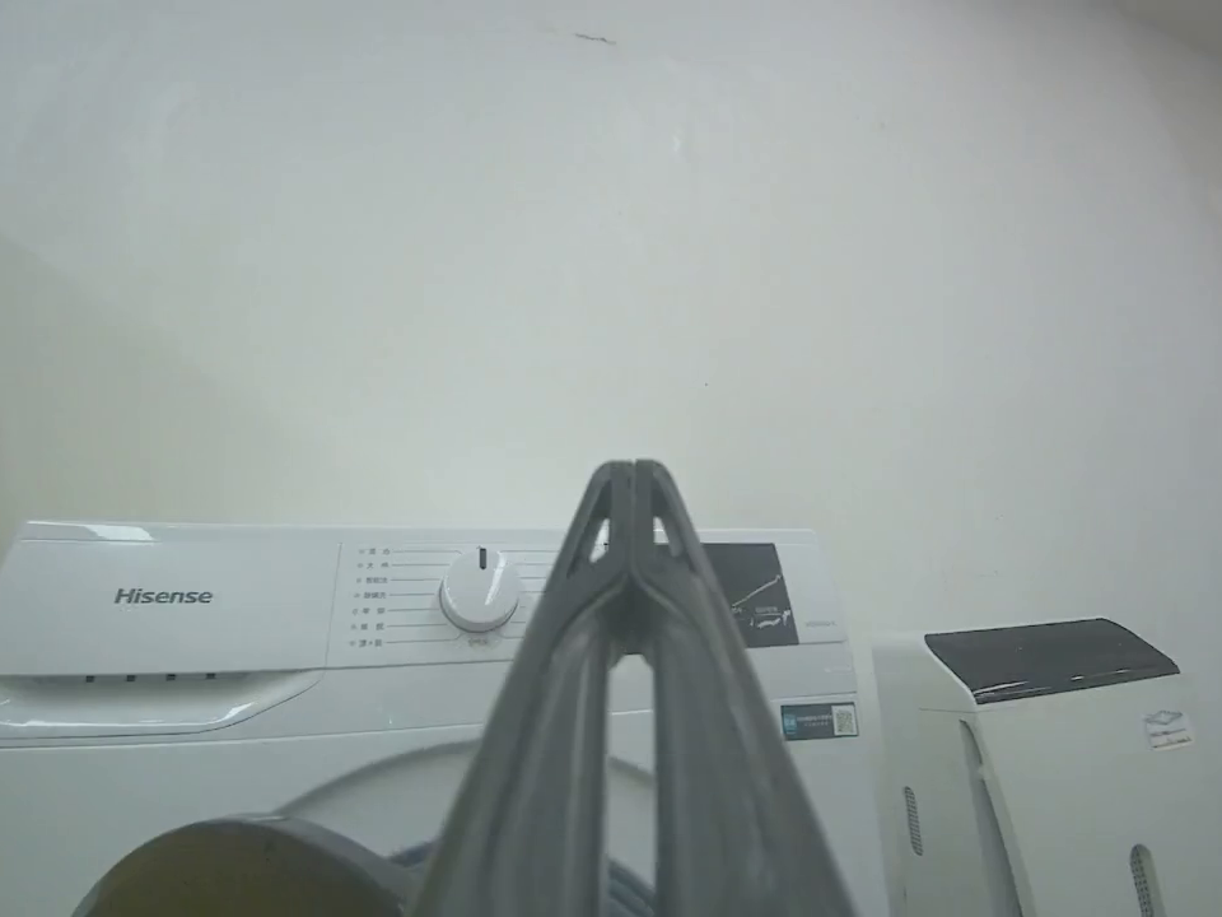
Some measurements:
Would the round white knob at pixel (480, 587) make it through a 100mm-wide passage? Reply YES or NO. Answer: YES
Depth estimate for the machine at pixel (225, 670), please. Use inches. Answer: approximately 16.0in
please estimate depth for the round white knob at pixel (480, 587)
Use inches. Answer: approximately 17.5in
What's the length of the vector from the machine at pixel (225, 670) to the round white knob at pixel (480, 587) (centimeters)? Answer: approximately 17.2cm
